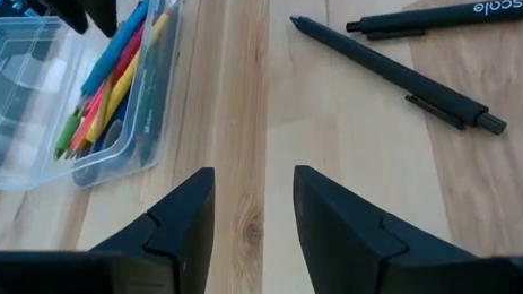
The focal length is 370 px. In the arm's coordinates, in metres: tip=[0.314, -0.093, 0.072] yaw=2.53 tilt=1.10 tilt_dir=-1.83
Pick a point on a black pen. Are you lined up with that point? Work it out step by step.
Black pen: at (460, 111)
Where the gripper would land if lowered straight down: (349, 253)
Error right in the picture ≈ 0.063 m
Error up in the picture ≈ 0.046 m
Picture right, in the arm's axes = (cos(yaw), sin(yaw)) = (cos(2.53), sin(2.53)) = (-0.819, 0.574)
Picture up, in the arm's axes = (-sin(yaw), cos(yaw)) = (-0.574, -0.819)
Move = error right × picture right + error up × picture up = 0.063 × (-0.819, 0.574) + 0.046 × (-0.574, -0.819) = (-0.078, -0.002) m
Target = tip + move = (0.314, -0.093) + (-0.078, -0.002) = (0.236, -0.095) m
Length of the move = √((-0.078)² + (-0.002)²) = 0.078 m
Lined up (within 0.02 m)? 0.078 ≥ 0.02, so no
